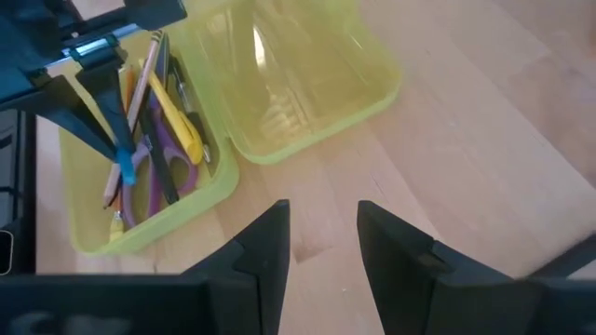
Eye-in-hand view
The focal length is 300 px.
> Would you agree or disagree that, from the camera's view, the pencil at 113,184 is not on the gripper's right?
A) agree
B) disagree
A
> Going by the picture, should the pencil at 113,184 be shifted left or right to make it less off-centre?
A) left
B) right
B
